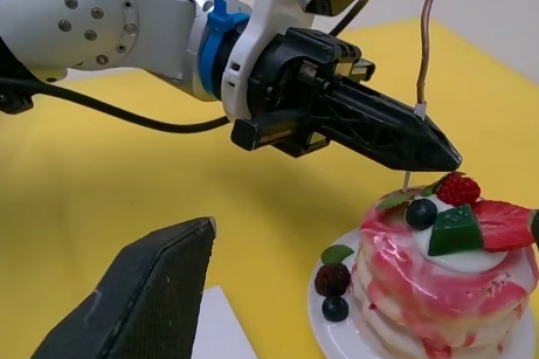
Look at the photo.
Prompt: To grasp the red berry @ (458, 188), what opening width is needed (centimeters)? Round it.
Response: around 2 cm

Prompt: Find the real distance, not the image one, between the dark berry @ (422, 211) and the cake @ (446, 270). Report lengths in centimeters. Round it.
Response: around 3 cm

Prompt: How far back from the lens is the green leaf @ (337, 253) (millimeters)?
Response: around 269 mm

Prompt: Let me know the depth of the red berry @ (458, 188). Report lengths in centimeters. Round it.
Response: around 21 cm

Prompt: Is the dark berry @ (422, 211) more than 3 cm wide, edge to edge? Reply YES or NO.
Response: NO

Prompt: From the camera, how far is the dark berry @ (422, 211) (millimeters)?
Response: around 205 mm

